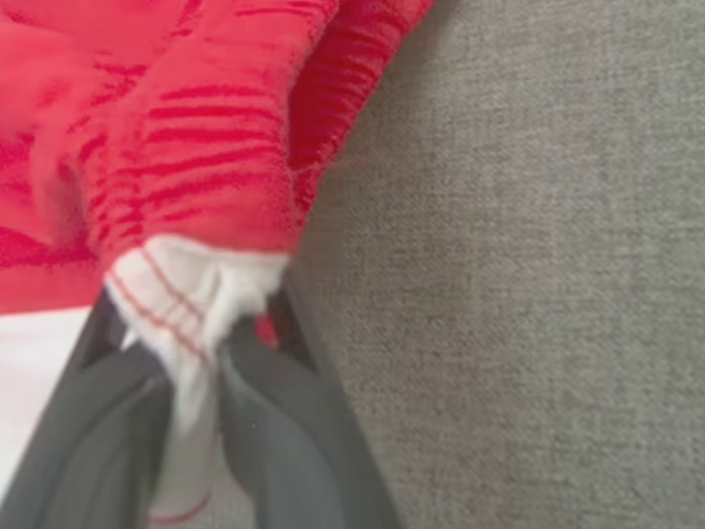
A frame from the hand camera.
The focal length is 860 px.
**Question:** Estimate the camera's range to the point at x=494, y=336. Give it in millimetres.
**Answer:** Around 136 millimeters

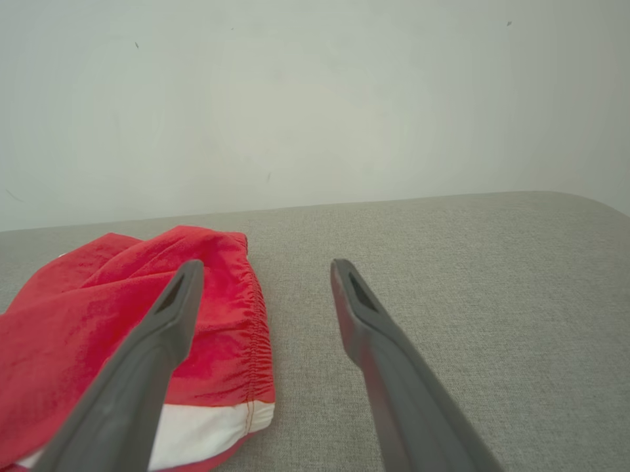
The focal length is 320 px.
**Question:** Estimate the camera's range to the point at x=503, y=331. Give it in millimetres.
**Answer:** Around 222 millimeters

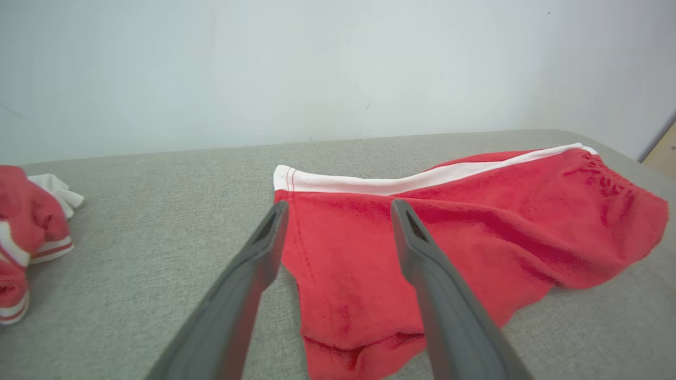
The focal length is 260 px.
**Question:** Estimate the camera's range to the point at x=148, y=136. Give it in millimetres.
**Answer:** Around 418 millimeters

